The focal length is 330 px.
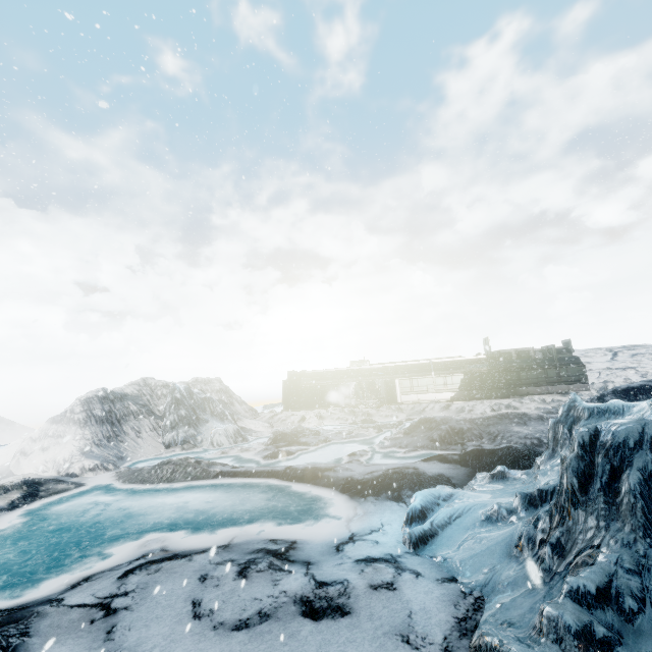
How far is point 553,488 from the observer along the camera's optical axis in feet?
23.2

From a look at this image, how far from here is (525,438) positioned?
16.7m

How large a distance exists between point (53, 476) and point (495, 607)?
23488 millimetres

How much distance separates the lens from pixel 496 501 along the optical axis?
8.56 m

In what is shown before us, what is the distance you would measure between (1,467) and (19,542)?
15.0 metres

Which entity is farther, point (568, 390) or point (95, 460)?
point (568, 390)

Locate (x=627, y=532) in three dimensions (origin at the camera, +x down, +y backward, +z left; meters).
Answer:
(2.83, -4.47, -4.13)

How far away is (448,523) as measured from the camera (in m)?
8.49

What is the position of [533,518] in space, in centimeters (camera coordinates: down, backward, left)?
(382, -649, -413)

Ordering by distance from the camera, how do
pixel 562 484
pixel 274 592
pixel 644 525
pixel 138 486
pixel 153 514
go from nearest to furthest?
1. pixel 644 525
2. pixel 562 484
3. pixel 274 592
4. pixel 153 514
5. pixel 138 486

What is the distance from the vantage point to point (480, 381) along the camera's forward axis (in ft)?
113

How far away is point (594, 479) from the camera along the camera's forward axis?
531 cm

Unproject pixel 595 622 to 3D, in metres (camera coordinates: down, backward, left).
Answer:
(3.55, -3.90, -3.22)

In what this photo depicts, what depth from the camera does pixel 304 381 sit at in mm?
40719

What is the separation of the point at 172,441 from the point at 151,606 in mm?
21105

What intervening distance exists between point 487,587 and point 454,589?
591 mm

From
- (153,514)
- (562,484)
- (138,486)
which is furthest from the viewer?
(138,486)

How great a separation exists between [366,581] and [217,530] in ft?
20.7

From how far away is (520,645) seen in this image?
13.6 feet

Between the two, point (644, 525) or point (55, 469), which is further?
point (55, 469)

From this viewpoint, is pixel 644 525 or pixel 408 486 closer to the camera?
pixel 644 525

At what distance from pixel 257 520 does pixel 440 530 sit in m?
6.42

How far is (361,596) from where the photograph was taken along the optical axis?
6258mm
